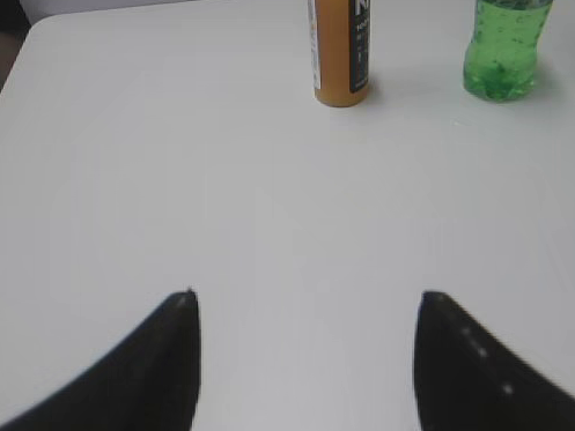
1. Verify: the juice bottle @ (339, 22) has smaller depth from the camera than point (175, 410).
Nope
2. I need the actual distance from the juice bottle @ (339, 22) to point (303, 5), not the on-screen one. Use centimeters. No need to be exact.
19
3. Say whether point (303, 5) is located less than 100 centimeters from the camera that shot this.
Yep
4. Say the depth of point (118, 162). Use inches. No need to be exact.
18
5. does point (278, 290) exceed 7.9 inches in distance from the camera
Yep
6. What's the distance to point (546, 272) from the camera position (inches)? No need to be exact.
14
